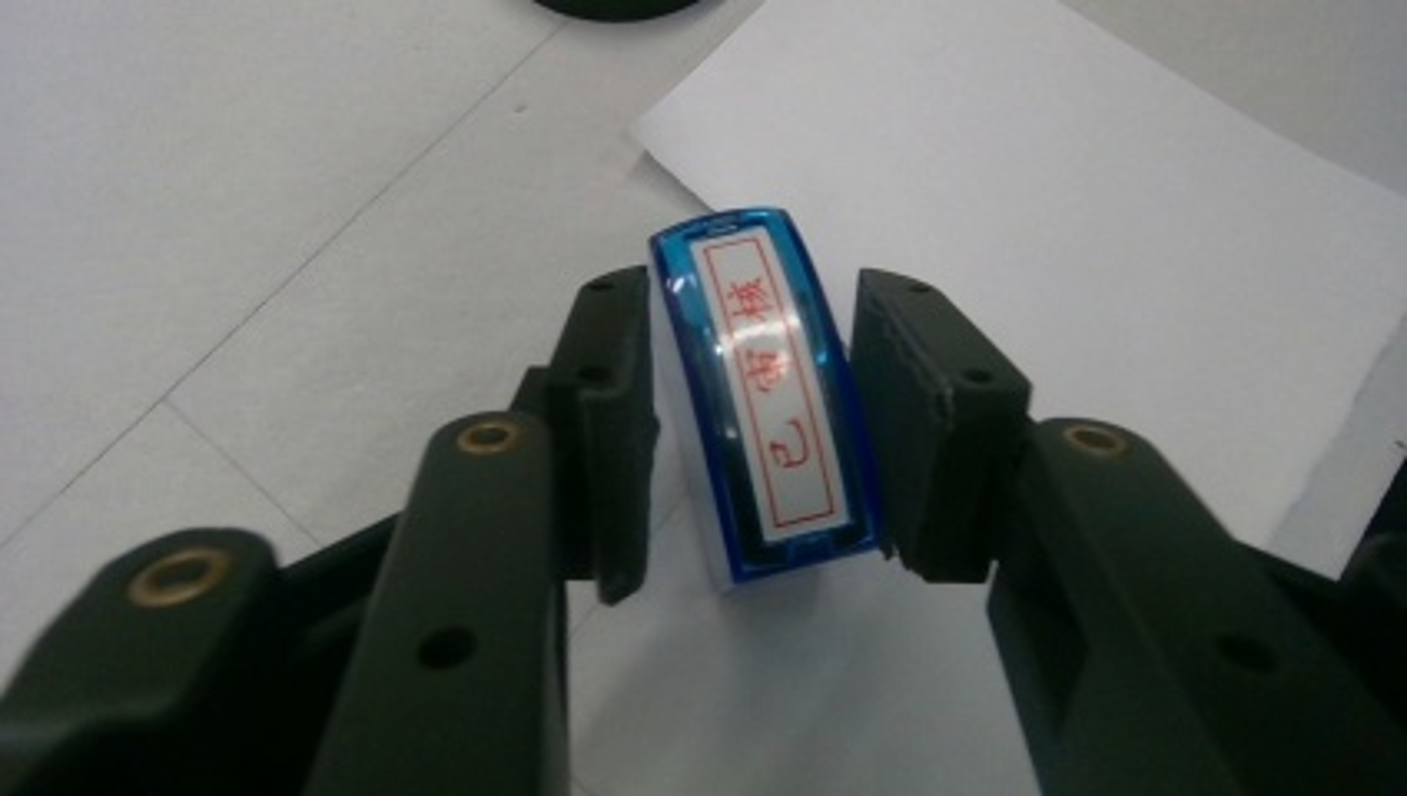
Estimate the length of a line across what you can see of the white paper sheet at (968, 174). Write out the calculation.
Actual size ~ 15.3 cm
Opposite edges: (727, 44), (1360, 387)
Apparent size = sqrt((1360 - 727)**2 + (387 - 44)**2) = 720 px
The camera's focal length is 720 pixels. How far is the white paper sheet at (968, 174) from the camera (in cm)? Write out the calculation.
Distance = focal length * actual size / apparent size = 720 * 15.3 / 720 = 15.3 cm
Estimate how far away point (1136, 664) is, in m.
0.050
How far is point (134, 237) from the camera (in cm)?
14.9
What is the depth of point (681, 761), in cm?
12.4
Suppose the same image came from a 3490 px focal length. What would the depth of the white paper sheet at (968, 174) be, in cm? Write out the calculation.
Distance = focal length * actual size / apparent size = 3490 * 15.3 / 720 = 74.2 cm
